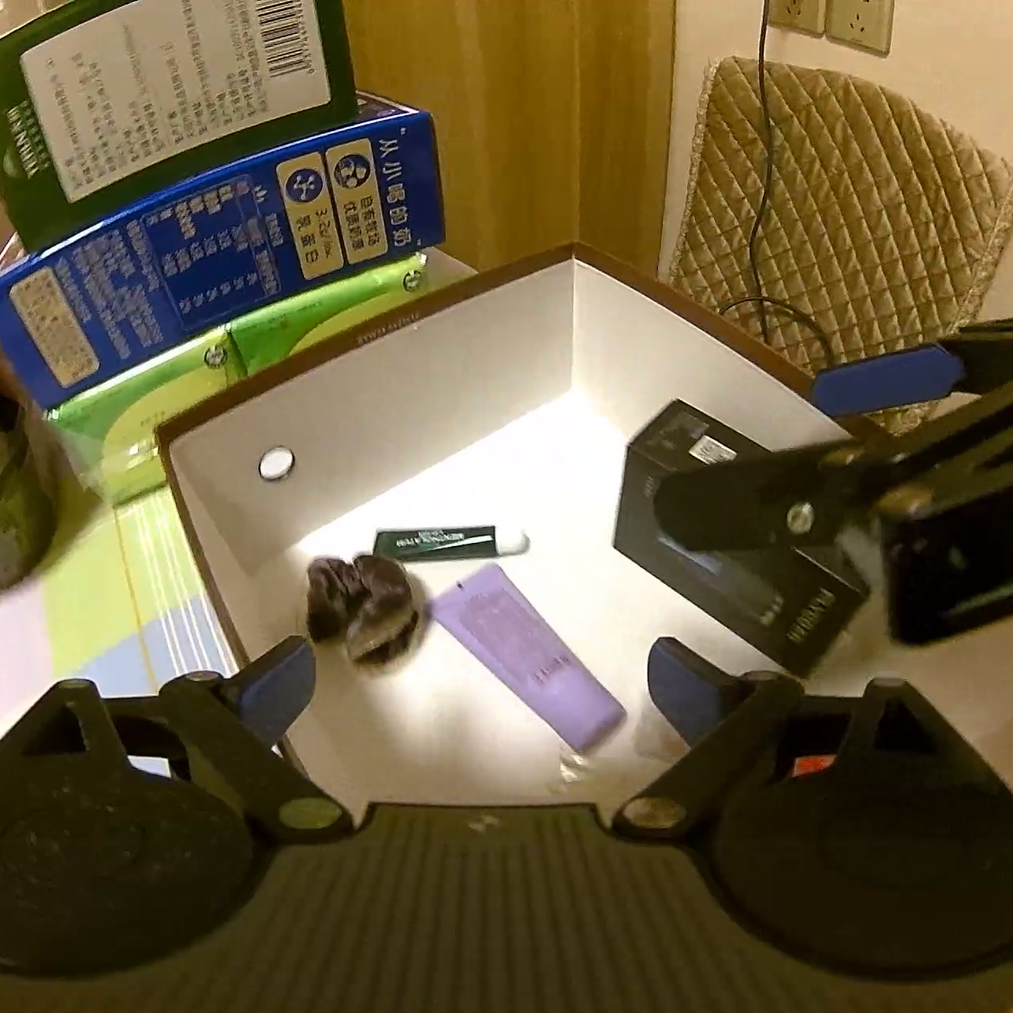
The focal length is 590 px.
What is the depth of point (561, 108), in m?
0.585
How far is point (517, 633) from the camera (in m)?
0.268
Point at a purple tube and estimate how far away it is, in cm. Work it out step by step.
Location: (484, 611)
Opposite edges: (504, 681), (557, 635)
Span in pixels = √((557 − 504)² + (681 − 635)²) = 70 px
Real span ≈ 3.2 cm
Distance = focal length × real span ÷ span in pixels = 590 × 3.2 ÷ 70 = 27.0 cm
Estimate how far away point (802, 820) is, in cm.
5.3
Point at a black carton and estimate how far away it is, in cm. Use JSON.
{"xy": [786, 599], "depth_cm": 23.3}
